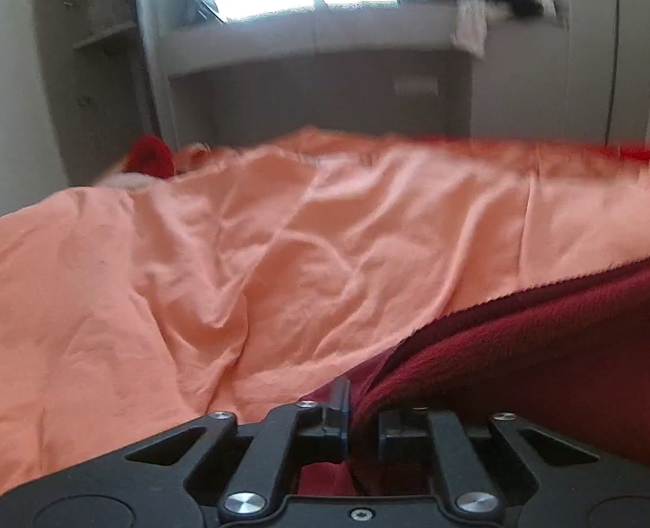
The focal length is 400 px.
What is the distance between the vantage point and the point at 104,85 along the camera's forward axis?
1764 millimetres

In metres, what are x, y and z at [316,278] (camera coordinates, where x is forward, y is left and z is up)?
(0.445, 0.010, -0.016)

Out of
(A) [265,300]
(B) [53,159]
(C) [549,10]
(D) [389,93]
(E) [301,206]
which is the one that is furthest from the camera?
(D) [389,93]

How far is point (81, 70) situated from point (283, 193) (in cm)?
176.7

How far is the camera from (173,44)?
1.473 meters

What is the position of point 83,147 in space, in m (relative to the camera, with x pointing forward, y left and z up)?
(1.688, 1.236, 0.608)

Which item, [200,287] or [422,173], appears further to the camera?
[422,173]

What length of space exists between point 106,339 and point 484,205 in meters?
0.504

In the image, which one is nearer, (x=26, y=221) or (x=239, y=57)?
(x=26, y=221)

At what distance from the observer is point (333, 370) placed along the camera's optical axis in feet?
1.095

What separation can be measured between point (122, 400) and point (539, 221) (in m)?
0.539

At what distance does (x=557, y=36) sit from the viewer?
1.317 meters

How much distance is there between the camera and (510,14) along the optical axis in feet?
4.218

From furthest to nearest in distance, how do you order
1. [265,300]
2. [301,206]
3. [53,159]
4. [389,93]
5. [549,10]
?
1. [389,93]
2. [53,159]
3. [549,10]
4. [301,206]
5. [265,300]

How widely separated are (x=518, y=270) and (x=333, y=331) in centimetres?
23.0

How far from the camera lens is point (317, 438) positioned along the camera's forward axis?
94mm

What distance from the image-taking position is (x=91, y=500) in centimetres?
5.5

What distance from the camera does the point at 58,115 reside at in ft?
4.852

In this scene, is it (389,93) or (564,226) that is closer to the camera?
(564,226)

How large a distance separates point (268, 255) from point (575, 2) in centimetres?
179.7

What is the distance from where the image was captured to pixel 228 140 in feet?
7.377

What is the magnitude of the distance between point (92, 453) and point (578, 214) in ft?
2.120

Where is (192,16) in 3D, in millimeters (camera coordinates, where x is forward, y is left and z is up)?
(1596, 676, 1218)
